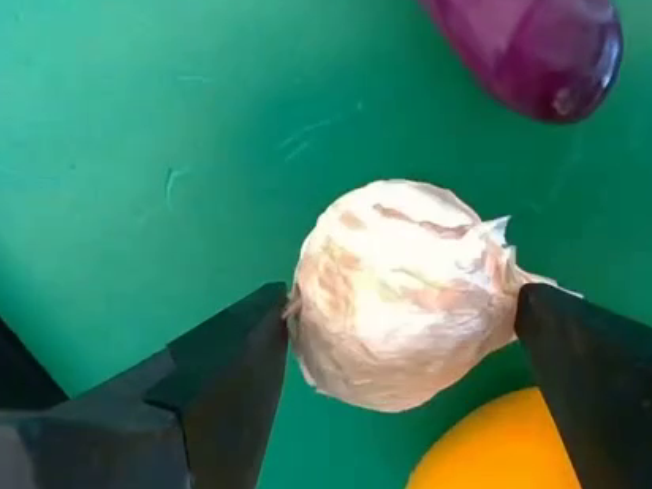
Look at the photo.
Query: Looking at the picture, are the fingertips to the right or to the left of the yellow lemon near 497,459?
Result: Left
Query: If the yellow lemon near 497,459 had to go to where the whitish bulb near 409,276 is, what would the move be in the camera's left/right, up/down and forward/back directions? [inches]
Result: Left by 0.8 inches, up by 1.6 inches and back by 0.3 inches
